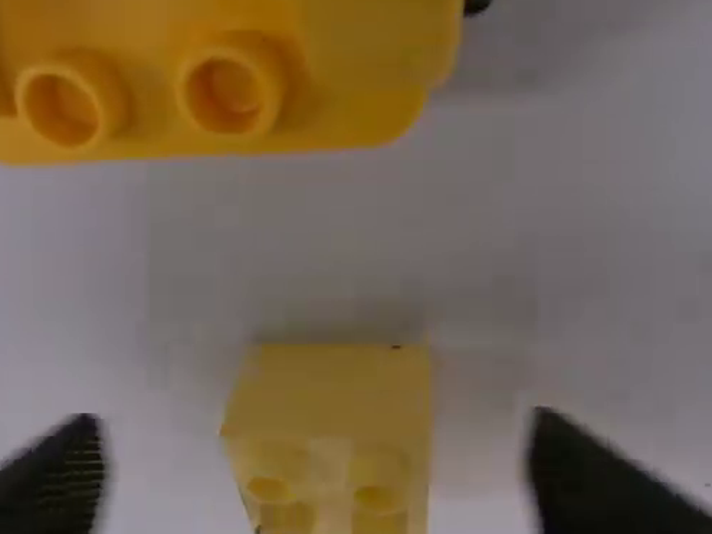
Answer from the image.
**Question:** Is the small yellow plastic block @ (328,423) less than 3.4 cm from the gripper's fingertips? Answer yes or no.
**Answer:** Yes.

